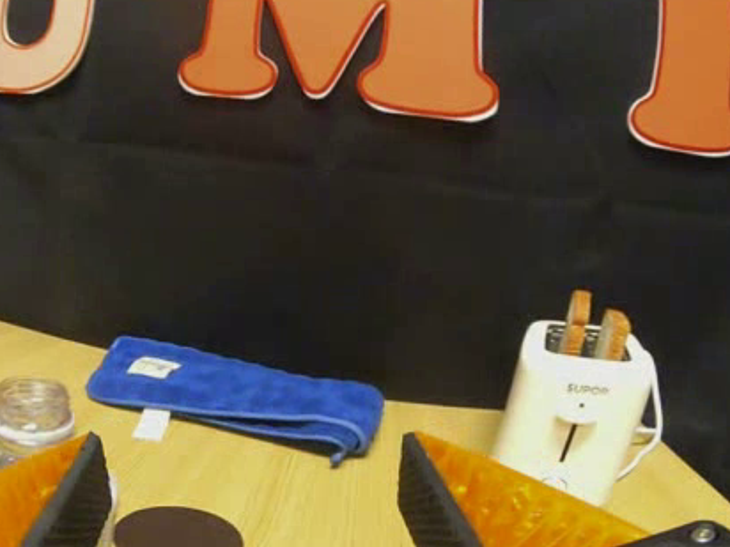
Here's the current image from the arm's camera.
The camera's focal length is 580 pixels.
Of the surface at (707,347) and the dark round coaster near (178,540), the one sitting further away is the surface at (707,347).
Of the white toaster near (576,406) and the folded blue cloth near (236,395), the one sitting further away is the folded blue cloth.
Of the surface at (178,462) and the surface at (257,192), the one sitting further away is the surface at (257,192).
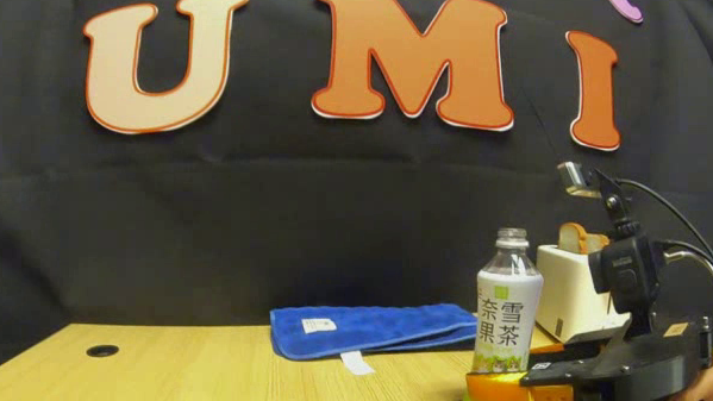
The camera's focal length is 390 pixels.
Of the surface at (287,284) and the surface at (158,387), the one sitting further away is the surface at (287,284).
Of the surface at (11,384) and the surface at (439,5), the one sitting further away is the surface at (439,5).
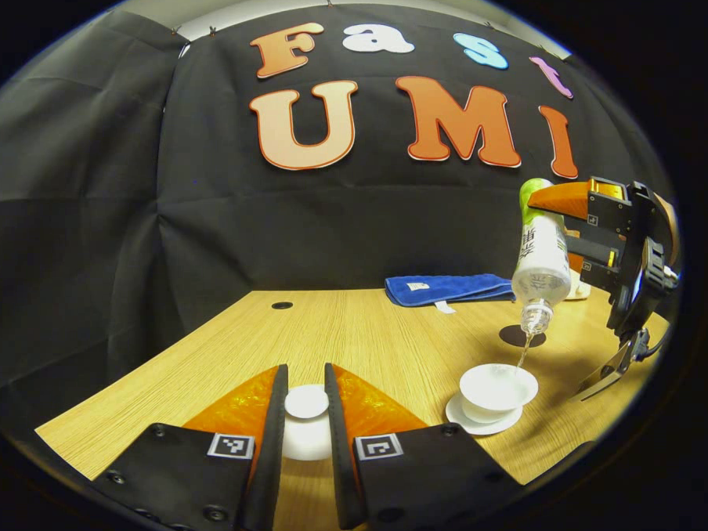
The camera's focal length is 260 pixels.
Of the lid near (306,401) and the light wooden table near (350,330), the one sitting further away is the light wooden table.
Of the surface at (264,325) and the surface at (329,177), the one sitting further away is the surface at (329,177).
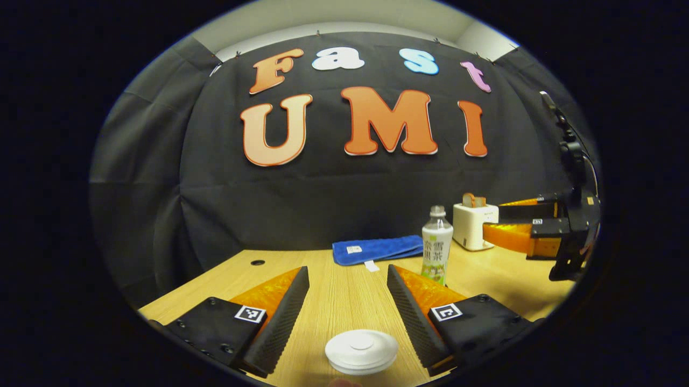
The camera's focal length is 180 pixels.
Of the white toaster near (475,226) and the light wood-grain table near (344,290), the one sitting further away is the white toaster.
